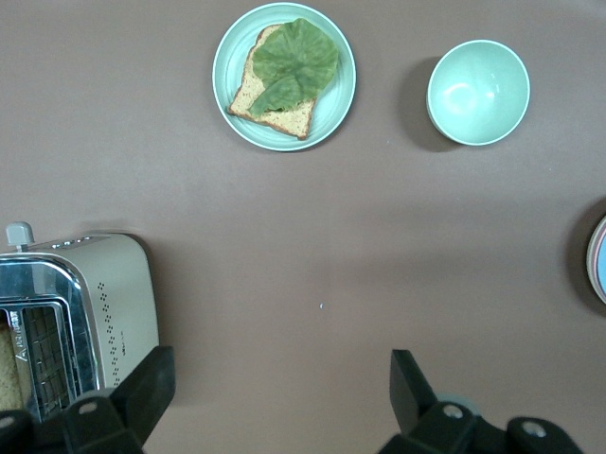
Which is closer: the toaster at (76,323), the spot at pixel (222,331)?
the toaster at (76,323)
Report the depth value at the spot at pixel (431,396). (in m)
0.117 m
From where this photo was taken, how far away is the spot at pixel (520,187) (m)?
0.543 m
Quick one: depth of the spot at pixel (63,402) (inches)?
17.3 in
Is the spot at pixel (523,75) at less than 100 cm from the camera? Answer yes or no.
yes
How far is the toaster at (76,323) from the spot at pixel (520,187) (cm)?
60.8 cm
